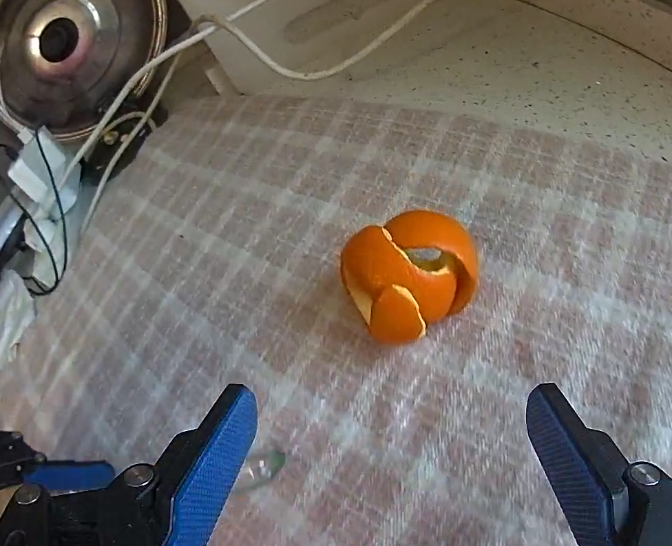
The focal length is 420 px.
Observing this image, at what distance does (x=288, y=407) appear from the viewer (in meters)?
0.190

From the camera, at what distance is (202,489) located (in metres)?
0.079

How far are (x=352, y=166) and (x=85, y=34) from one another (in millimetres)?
454

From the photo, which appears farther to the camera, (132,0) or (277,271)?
(132,0)

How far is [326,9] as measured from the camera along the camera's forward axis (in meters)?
0.350

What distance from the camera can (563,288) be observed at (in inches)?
6.41

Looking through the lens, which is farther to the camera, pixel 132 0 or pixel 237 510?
pixel 132 0

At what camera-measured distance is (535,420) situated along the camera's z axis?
0.318 ft

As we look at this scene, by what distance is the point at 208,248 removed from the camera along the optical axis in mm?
275

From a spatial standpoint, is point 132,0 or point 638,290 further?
point 132,0

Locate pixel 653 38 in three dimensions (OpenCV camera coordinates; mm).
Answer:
(217, -170, 202)

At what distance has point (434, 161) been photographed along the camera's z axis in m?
0.232

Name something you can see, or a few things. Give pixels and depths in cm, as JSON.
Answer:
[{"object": "orange peel", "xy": [408, 274], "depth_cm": 15.1}]

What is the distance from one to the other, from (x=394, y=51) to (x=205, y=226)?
21.8 centimetres

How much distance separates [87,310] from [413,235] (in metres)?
0.286

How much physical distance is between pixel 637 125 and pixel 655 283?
11.8 cm

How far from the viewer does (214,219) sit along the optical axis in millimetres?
289

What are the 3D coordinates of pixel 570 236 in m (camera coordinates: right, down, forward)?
(0.107, -0.017, 0.173)
